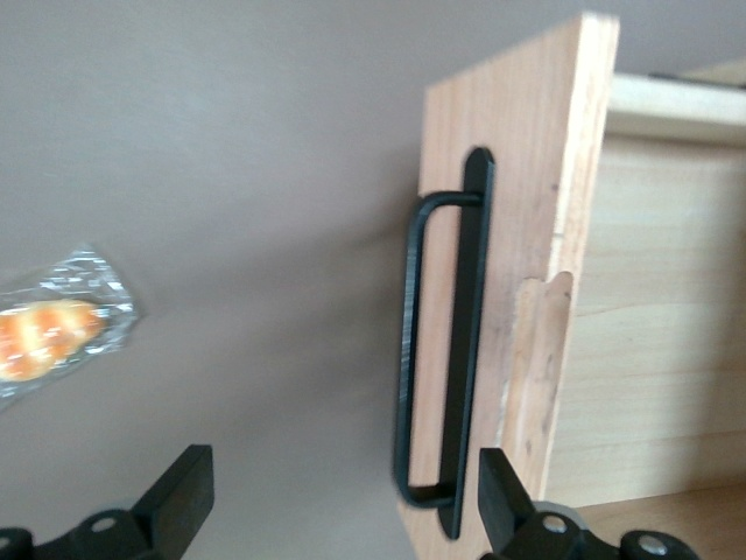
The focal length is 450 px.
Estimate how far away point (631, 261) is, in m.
0.312
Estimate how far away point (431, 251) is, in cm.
26.5
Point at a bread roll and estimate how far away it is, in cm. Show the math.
Location: (42, 333)
Edges: (52, 301), (52, 368)
Apparent size = 368 - 301 = 67 px
Physical size ~ 5.8 cm
Depth = focal length * physical size / apparent size = 450 * 5.8 / 67 = 39.0 cm
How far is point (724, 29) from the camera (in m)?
0.496
